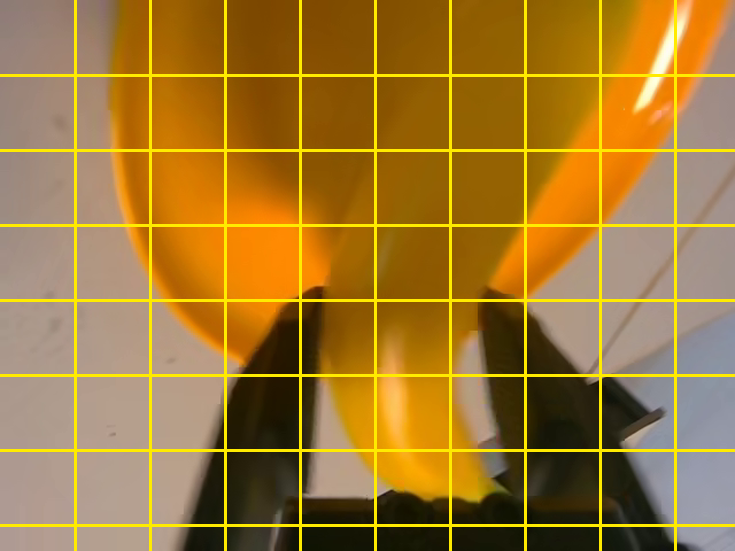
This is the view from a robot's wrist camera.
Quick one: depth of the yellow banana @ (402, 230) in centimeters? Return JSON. {"value_cm": 10.4}
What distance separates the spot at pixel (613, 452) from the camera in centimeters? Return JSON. {"value_cm": 7.7}
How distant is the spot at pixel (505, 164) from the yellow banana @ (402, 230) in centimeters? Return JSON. {"value_cm": 2.8}
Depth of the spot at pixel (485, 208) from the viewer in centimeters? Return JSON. {"value_cm": 10.5}
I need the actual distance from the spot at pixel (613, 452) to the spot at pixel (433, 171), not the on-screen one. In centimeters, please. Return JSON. {"value_cm": 6.5}
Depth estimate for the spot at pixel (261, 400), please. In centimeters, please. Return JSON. {"value_cm": 8.4}
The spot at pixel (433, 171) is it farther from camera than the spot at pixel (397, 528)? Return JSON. {"value": true}
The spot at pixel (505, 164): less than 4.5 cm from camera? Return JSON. {"value": false}
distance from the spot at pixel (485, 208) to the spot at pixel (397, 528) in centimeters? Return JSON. {"value_cm": 7.1}
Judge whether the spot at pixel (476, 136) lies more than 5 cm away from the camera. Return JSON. {"value": true}
